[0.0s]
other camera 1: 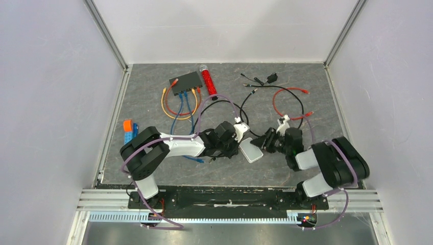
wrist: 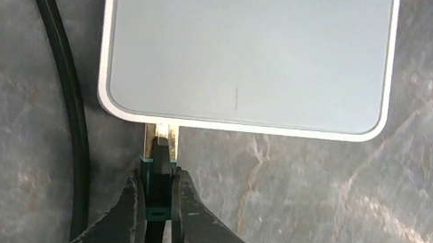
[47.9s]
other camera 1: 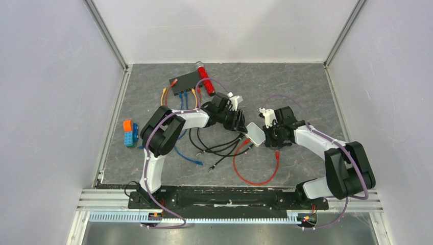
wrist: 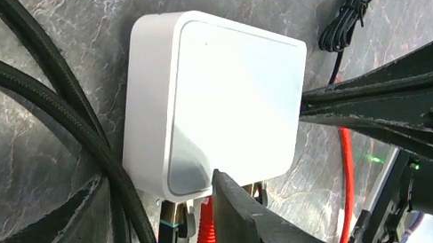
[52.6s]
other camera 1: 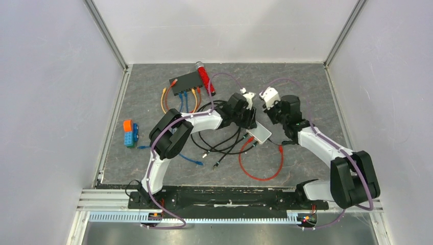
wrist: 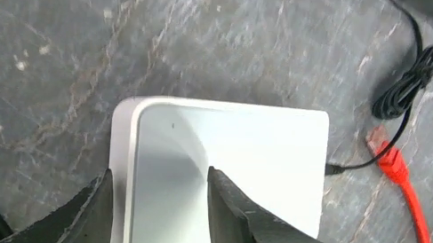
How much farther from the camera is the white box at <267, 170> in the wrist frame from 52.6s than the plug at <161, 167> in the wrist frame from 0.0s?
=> 0.044 metres
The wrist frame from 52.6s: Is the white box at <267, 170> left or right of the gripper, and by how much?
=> right by 0.047 metres
